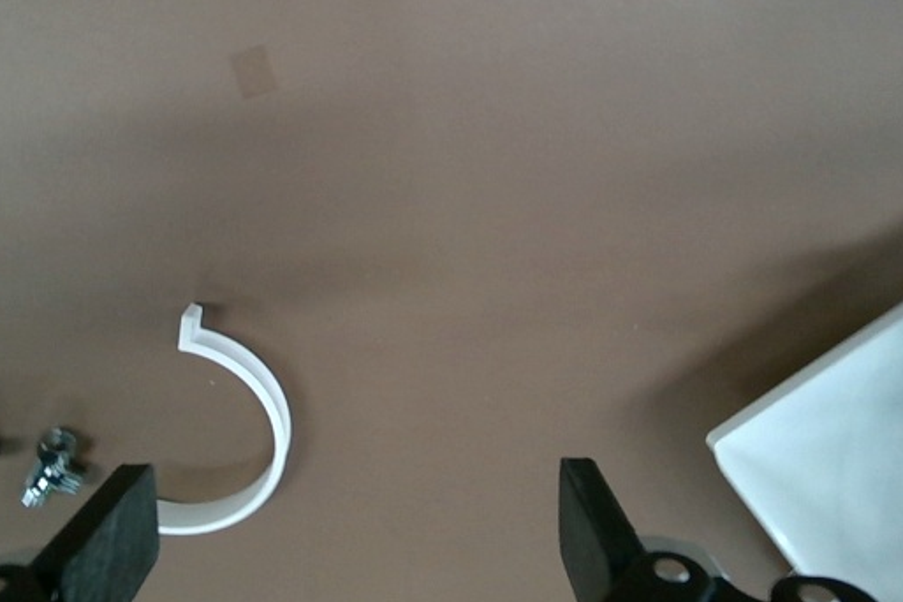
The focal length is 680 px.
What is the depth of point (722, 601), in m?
0.10
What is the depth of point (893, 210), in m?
0.46
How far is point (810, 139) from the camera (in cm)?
44.8
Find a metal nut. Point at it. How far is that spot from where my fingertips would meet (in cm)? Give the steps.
Where the fingertips would meet: at (362, 476), depth ≈ 16.4 cm
Metal nut: at (51, 467), depth ≈ 49.5 cm
Ahead = object depth - fingertip depth = 49.5 - 16.4 = 33.1 cm
Right of the fingertips ≈ -24.8 cm
Down from the fingertips ≈ 11.9 cm
Total distance = √(ahead² + right² + down²) = √(33.1² + (-24.8)² + 11.9²) = 43.0 cm
